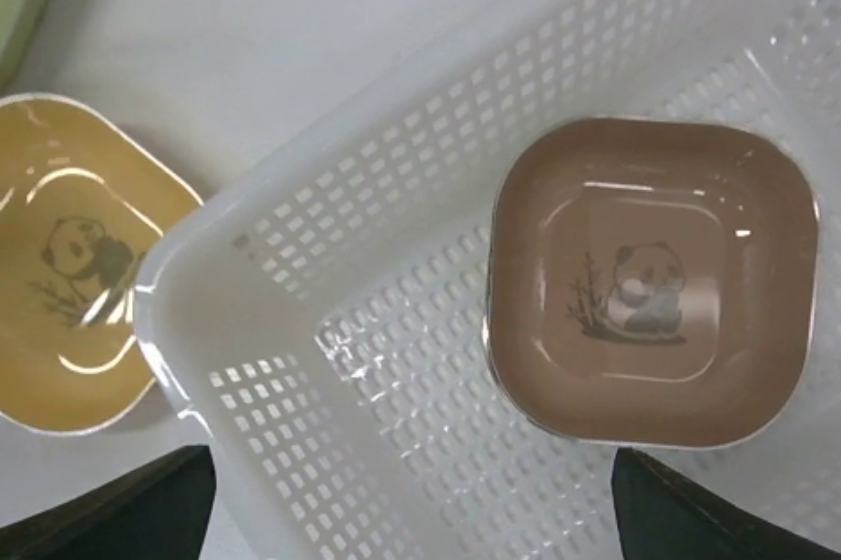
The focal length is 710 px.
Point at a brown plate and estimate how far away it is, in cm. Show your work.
Pixel: (657, 242)
Endpoints: (490, 273), (813, 292)
Size in the image = sqrt((813 - 490)^2 + (292 - 273)^2) = 324 px
Actual size: about 14.1 cm
Distance = focal length * actual size / size in the image = 710 * 14.1 / 324 = 30.9 cm
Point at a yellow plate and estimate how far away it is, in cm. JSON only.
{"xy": [40, 210], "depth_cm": 36.3}
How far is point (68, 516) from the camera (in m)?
0.102
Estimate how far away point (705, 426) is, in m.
0.316
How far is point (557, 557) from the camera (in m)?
0.355
